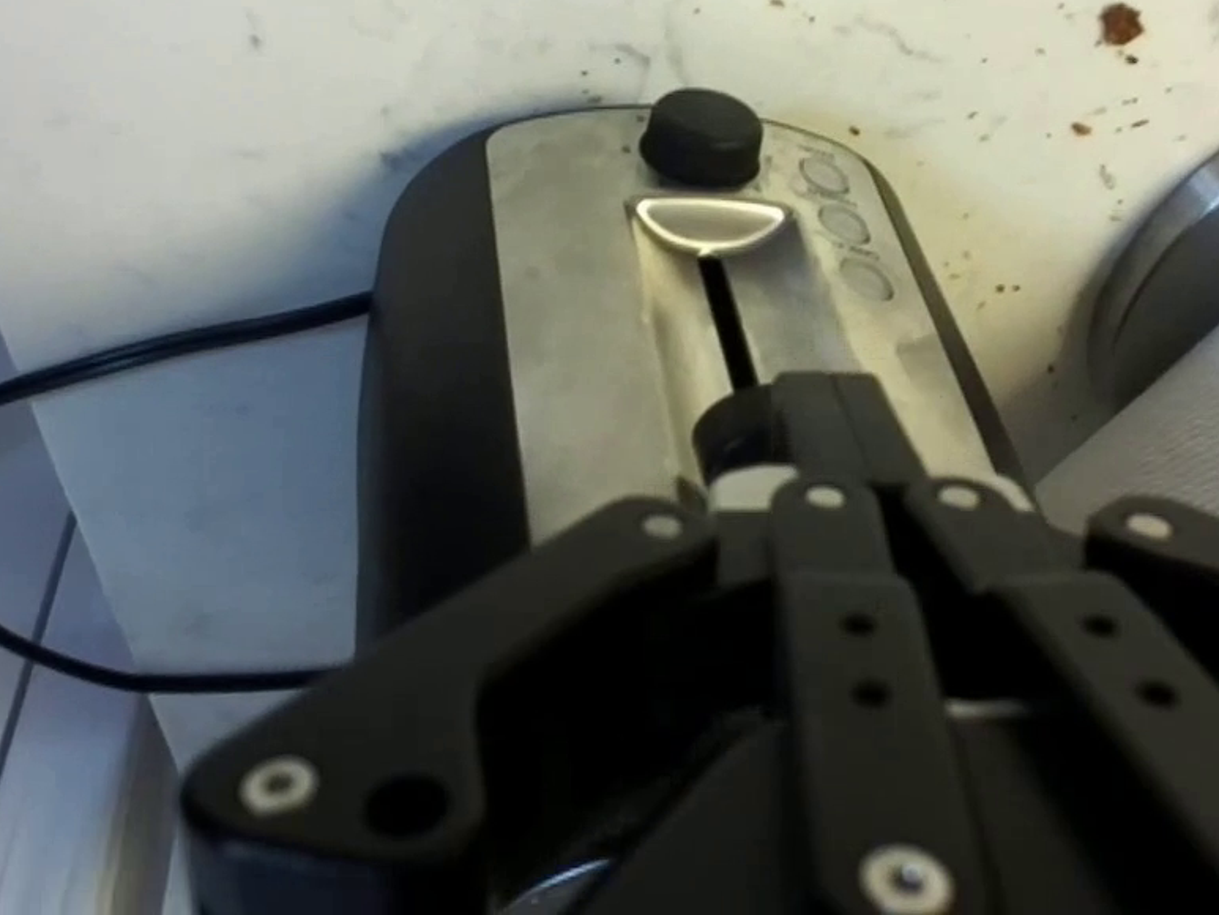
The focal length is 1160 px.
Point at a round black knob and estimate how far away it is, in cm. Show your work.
Position in the image: (700, 139)
Endpoints: (648, 129), (760, 148)
Apparent span = √((760 − 648)² + (148 − 129)²) = 114 px
Physical span ≈ 2.6 cm
Depth = focal length × physical span / apparent span = 1160 × 2.6 / 114 = 26.5 cm
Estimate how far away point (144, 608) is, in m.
0.43
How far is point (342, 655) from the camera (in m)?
0.46
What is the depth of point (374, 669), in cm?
9.9
